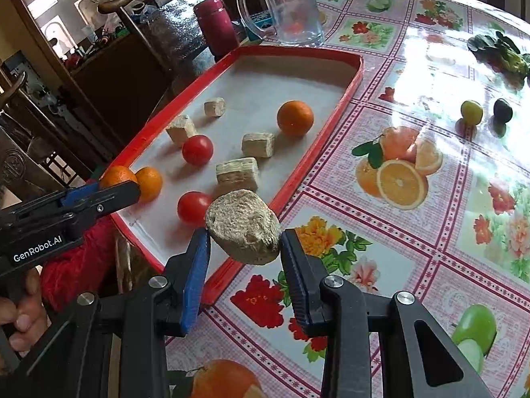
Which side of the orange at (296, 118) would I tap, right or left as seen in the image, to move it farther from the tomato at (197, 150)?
left
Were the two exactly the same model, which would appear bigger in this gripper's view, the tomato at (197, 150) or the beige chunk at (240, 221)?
the beige chunk
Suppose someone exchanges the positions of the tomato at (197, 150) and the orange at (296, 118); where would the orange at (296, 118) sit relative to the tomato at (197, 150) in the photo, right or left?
left
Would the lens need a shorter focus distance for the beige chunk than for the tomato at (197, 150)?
yes
